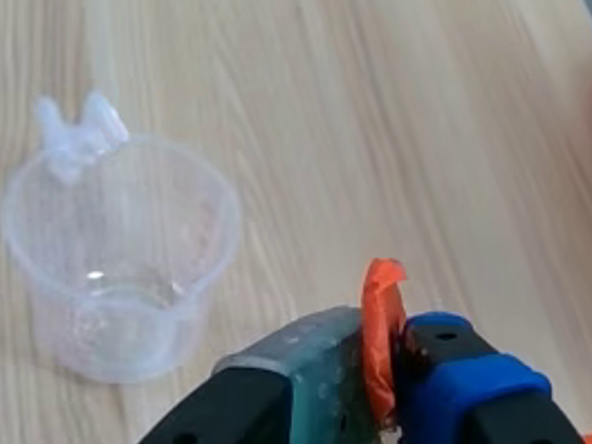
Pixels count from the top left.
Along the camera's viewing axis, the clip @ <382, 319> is 5 inches out.
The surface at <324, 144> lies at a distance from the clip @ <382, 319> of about 17 inches.
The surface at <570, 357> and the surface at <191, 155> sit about 10 inches from each other.
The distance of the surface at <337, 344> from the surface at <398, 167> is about 18 inches.
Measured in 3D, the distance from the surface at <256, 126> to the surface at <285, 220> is 3 inches.
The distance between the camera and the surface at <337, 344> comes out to 5 inches.
